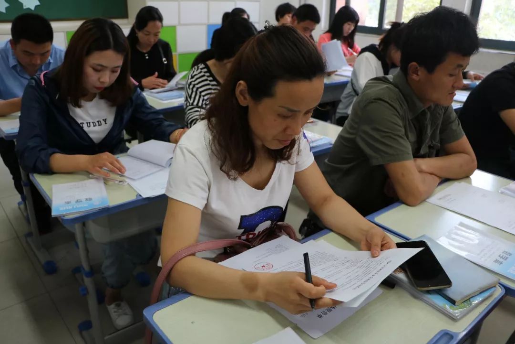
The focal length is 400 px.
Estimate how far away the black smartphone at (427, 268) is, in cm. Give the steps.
Opposite edges: (404, 241), (435, 289)
True size across the line of sight ≈ 13.9 cm
Apparent size = sqrt((435 - 404)^2 + (289 - 241)^2) = 57 px
Distance from the camera = focal length * true size / apparent size = 400 * 13.9 / 57 = 97.5 cm
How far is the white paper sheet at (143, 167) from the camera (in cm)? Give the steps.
Opposite edges: (118, 155), (161, 170)
True size across the line of sight ≈ 18.7 cm
Apparent size = sqrt((161 - 118)^2 + (170 - 155)^2) = 46 px
Distance from the camera = focal length * true size / apparent size = 400 * 18.7 / 46 = 162.6 cm
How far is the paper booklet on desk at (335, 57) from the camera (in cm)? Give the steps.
Opposite edges: (329, 41), (337, 70)
True size across the line of sight ≈ 28.3 cm
Apparent size = sqrt((337 - 329)^2 + (70 - 41)^2) = 30 px
Distance from the camera = focal length * true size / apparent size = 400 * 28.3 / 30 = 377.3 cm
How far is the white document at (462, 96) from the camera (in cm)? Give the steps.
Opposite edges: (453, 100), (469, 91)
True size across the line of sight ≈ 14.9 cm
Apparent size = sqrt((469 - 453)^2 + (100 - 91)^2) = 18 px
Distance from the camera = focal length * true size / apparent size = 400 * 14.9 / 18 = 331.1 cm
